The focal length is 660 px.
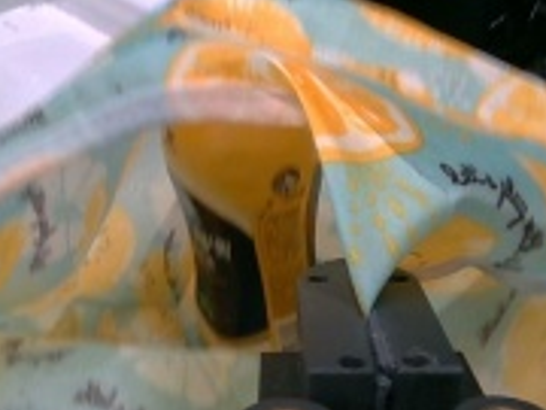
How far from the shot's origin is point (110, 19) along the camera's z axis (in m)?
0.618

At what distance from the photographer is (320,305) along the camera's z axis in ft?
0.311

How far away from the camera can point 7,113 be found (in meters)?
0.517

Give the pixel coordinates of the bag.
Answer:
[505, 129]

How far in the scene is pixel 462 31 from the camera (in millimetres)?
1777
